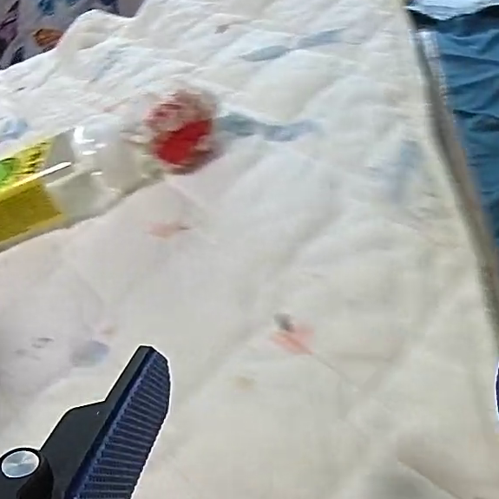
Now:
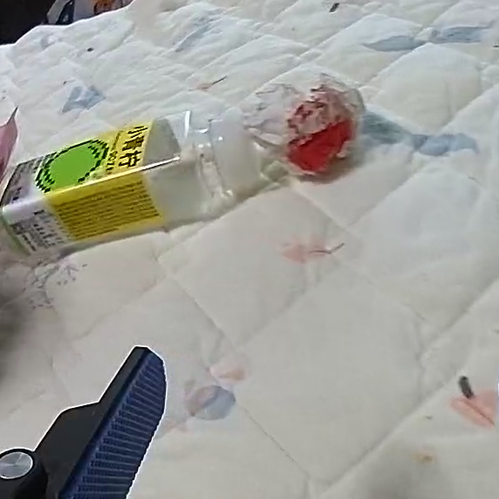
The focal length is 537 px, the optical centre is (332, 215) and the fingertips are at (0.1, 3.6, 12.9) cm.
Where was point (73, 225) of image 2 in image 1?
out of view
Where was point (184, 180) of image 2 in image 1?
[80, 184]
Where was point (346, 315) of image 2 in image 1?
[196, 275]
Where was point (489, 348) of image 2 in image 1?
[305, 289]
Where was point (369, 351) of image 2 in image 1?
[210, 301]
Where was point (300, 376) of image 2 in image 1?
[156, 326]
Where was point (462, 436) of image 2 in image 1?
[277, 362]
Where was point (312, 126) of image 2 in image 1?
[170, 124]
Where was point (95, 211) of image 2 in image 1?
[9, 214]
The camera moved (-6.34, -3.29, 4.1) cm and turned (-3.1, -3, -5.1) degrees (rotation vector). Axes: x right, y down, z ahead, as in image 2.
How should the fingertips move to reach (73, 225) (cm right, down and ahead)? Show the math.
In image 1: out of view, so can't triangulate
Estimated depth ~ 27.4 cm
Right of the camera ~ -14.4 cm
Down from the camera ~ 0.5 cm
From the fingertips = (right, down, depth) - fingertips = (-14.4, 0.5, 27.4) - (0.1, 3.6, 12.9) = (-14.5, -3.1, 14.5) cm
If I closed now, would that point be between the fingertips? no
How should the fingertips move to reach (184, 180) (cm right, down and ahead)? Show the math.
In image 1: (80, 184)
Lens distortion: too large to triangulate
Estimated depth ~ 27.2 cm
Right of the camera ~ -7.7 cm
Down from the camera ~ -1.9 cm
From the fingertips = (right, down, depth) - fingertips = (-7.7, -1.9, 27.2) - (0.1, 3.6, 12.9) = (-7.8, -5.5, 14.3) cm
If I closed now, would that point be between the fingertips? no
